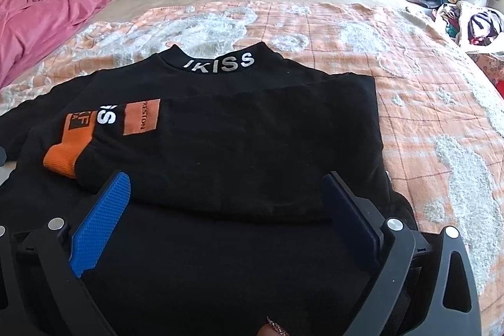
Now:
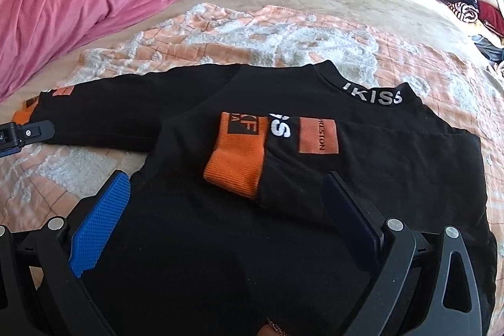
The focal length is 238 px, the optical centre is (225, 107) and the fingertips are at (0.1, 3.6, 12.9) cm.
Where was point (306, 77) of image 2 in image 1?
[149, 66]
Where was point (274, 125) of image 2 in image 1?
[100, 115]
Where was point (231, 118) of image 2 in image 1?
[72, 117]
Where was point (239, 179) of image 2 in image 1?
[64, 164]
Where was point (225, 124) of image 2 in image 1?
[67, 123]
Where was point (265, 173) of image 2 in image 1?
[81, 155]
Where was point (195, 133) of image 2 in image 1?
[52, 135]
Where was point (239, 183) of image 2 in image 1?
[64, 167]
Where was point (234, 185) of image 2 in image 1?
[61, 169]
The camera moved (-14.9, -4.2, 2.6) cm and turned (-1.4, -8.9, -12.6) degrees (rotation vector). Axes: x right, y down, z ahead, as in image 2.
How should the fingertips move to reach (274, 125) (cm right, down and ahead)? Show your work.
Match in image 1: (100, 115)
Lens distortion: too large to triangulate
Depth ≈ 23.5 cm
Right of the camera ≈ 5.0 cm
Down from the camera ≈ 1.8 cm
From the fingertips = (right, down, depth) - fingertips = (5.0, 1.8, 23.5) - (0.1, 3.6, 12.9) = (4.9, -1.8, 10.6) cm
Between the fingers? no
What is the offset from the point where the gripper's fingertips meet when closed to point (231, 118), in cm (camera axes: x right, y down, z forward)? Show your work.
Match in image 1: (72, 117)
Lens distortion: too large to triangulate
Depth ≈ 24.6 cm
Right of the camera = (x - centre x) * depth / focal length = (231 - 225) * 24.6 / 238 = 0.6 cm
Down from the camera = (y - centre y) * depth / focal length = (118 - 107) * 24.6 / 238 = 1.1 cm
From the fingertips = (right, down, depth) - fingertips = (0.6, 1.1, 24.6) - (0.1, 3.6, 12.9) = (0.5, -2.5, 11.7) cm
Between the fingers? no
